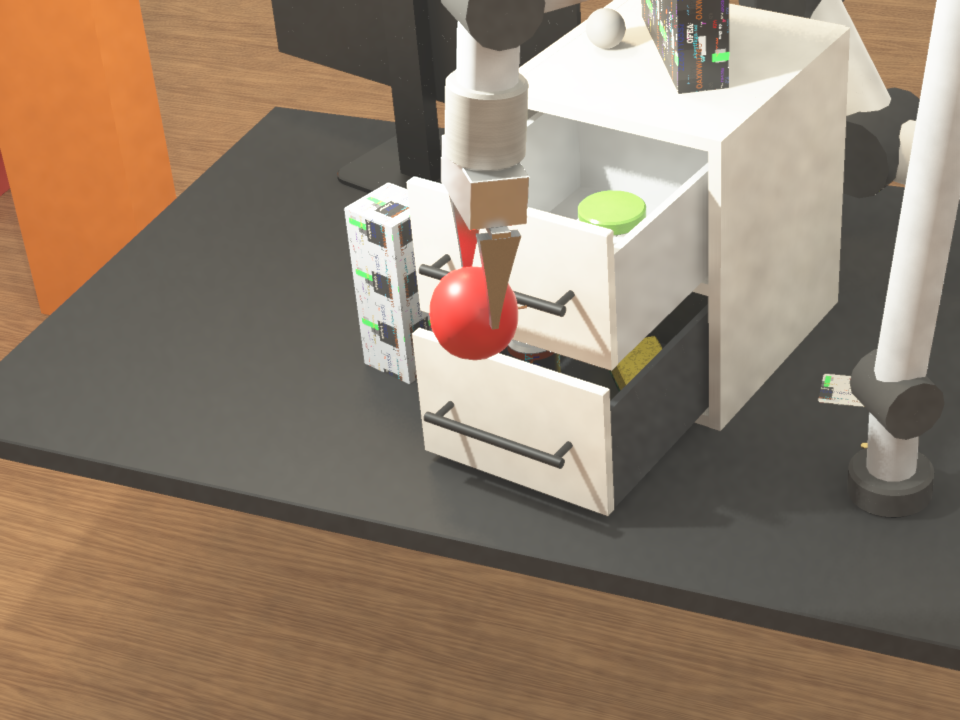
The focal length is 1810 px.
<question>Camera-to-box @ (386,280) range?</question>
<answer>2.00 m</answer>
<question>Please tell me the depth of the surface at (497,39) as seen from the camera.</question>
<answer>1.38 m</answer>
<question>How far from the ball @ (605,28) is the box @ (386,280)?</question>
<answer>0.36 m</answer>
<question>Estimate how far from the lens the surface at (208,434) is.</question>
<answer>2.01 m</answer>
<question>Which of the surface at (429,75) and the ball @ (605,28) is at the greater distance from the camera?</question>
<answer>the surface at (429,75)</answer>
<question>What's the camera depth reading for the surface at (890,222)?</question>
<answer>2.28 m</answer>
